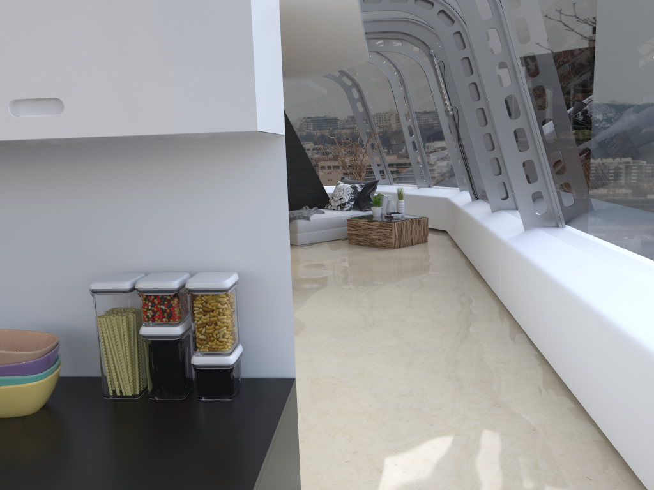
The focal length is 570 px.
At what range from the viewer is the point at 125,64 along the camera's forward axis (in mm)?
1147

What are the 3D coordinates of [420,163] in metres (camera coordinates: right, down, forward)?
(1.81, -1.58, 10.97)

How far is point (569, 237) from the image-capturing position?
179 inches

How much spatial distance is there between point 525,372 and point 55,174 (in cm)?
315

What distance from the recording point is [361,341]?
4428 millimetres

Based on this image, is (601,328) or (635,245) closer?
(601,328)

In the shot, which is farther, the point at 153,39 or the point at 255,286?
the point at 255,286

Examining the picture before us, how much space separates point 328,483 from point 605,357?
1.46 meters

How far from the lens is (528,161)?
5.56 metres

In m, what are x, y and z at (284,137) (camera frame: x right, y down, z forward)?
(-0.11, -0.28, 1.48)

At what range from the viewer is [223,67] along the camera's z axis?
1128 millimetres

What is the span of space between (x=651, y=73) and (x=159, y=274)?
2479 mm

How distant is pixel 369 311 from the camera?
17.2 feet

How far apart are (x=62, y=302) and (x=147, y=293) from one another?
38 cm

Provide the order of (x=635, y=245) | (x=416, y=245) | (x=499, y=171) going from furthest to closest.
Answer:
1. (x=416, y=245)
2. (x=499, y=171)
3. (x=635, y=245)

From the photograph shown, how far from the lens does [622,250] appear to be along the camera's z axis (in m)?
3.78

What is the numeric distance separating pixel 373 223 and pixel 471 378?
513 cm

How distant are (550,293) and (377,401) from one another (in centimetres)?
134

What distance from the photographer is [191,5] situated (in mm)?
1114

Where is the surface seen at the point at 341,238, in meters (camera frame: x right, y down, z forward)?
(0.24, -0.11, 9.44)

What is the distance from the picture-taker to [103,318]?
1.44 metres

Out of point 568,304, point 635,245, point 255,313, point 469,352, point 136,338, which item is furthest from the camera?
point 469,352

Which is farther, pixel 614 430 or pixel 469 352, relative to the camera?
pixel 469 352
